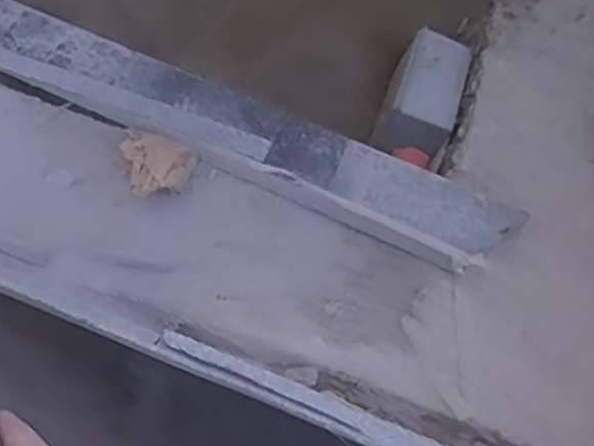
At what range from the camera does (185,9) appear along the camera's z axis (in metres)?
0.748

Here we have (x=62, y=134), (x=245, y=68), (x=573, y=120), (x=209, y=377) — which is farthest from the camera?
(x=245, y=68)

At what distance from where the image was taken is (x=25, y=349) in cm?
69.8

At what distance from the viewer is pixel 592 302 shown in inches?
22.32

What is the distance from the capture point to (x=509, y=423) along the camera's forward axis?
0.518m

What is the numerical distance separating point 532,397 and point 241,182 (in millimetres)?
262

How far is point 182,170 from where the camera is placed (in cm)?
53.5

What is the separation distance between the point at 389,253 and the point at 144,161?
0.201 metres

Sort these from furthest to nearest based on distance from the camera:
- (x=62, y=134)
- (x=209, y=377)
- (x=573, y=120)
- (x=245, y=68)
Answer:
(x=245, y=68), (x=573, y=120), (x=62, y=134), (x=209, y=377)

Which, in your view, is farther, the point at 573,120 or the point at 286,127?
the point at 573,120

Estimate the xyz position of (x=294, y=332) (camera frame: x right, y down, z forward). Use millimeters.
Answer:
(-4, 79, 511)

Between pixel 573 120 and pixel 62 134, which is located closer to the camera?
pixel 62 134

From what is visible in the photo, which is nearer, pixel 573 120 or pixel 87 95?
pixel 87 95

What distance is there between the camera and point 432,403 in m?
0.510

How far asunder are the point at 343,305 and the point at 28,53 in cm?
34.5

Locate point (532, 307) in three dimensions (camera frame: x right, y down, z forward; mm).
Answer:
(171, 62, 562)

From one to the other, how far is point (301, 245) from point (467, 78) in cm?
26.6

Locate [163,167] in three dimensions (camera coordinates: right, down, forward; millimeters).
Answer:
(-104, -43, 524)

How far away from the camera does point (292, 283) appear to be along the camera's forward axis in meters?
0.530

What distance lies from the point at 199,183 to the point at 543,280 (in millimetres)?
274

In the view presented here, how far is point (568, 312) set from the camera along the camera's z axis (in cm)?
56.4

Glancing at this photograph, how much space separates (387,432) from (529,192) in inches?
9.93

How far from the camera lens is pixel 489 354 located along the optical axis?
53.5cm
